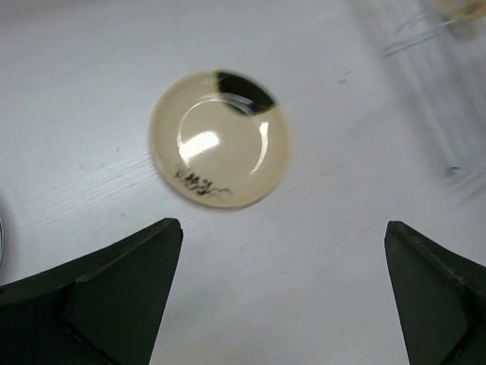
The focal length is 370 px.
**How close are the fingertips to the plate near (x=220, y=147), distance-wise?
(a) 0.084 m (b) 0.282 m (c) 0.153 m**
(b)

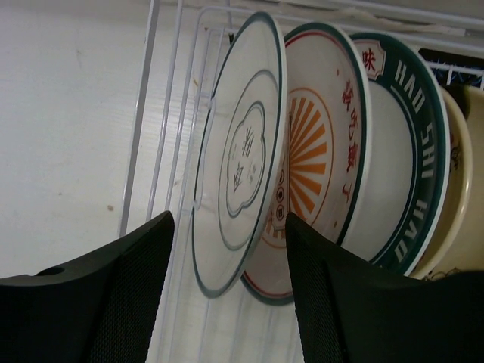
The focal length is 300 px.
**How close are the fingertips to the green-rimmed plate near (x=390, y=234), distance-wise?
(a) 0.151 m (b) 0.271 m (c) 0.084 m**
(c)

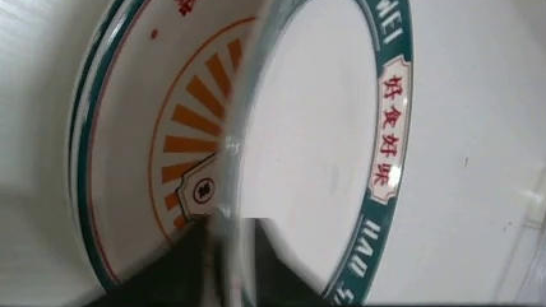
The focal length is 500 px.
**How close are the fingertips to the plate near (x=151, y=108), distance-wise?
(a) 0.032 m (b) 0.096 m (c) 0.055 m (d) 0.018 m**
(c)

